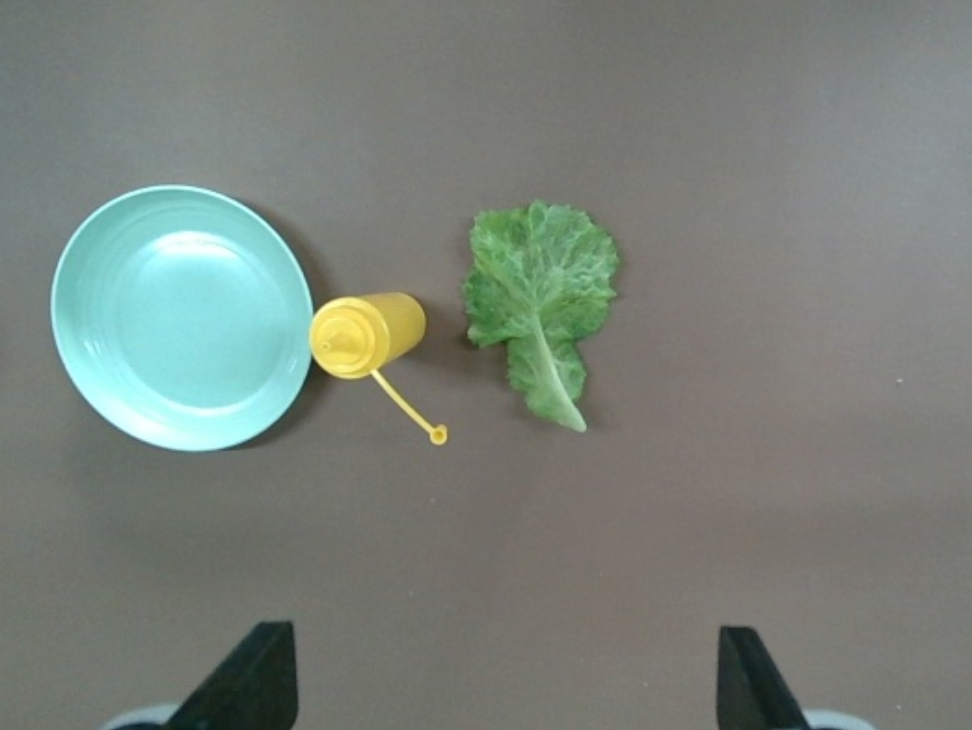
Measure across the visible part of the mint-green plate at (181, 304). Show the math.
Real span ≈ 19.7 cm
Edges: (182, 187), (182, 449)
Span in pixels = 449 − 187 = 262 px
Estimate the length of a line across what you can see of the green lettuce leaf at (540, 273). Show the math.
Real span ≈ 13.8 cm
Edges: (516, 386), (556, 205)
Span in pixels = √((556 − 516)² + (386 − 205)²) = 185 px
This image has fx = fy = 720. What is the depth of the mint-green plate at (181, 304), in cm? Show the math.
Depth = focal length × real span / span in pixels = 720 × 19.7 / 262 = 54.1 cm
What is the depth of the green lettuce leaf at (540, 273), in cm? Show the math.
Depth = focal length × real span / span in pixels = 720 × 13.8 / 185 = 53.7 cm
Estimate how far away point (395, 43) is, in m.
0.52
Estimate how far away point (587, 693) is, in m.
0.60
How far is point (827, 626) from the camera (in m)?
0.59
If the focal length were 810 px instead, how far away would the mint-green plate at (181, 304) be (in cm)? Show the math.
Depth = focal length × real span / span in pixels = 810 × 19.7 / 262 = 60.9 cm
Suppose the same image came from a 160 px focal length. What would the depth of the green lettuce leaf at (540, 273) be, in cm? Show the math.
Depth = focal length × real span / span in pixels = 160 × 13.8 / 185 = 11.9 cm
